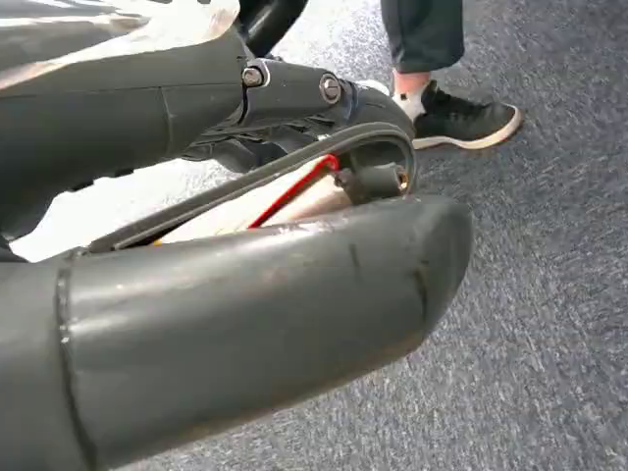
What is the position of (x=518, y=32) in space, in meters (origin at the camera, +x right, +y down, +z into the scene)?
(0.500, -0.497, 1.064)

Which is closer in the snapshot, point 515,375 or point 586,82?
point 515,375

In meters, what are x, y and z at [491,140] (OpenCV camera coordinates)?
(0.360, -0.194, 0.886)

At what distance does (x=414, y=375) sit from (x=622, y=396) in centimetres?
28.4

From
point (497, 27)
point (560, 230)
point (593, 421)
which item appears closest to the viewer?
point (593, 421)

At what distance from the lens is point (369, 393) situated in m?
0.76

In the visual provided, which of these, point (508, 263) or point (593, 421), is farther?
point (508, 263)

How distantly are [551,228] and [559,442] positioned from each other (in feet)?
1.12

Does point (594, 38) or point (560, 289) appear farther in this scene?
point (594, 38)

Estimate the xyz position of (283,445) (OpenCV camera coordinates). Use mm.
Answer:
(-60, 402, 807)

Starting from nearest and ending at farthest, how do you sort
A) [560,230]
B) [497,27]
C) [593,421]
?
[593,421] < [560,230] < [497,27]

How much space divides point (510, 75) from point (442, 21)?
0.30 meters

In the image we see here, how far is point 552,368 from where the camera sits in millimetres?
609

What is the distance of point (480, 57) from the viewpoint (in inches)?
42.93

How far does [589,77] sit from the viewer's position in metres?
0.86

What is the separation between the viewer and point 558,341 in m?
0.63

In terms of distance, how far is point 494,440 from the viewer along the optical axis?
23.49 inches

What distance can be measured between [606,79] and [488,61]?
292 millimetres

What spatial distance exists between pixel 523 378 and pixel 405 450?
0.21 metres

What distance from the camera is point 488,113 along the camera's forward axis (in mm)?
893

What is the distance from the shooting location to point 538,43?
995mm

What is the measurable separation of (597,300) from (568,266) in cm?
7.0

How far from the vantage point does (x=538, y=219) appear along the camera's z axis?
756mm
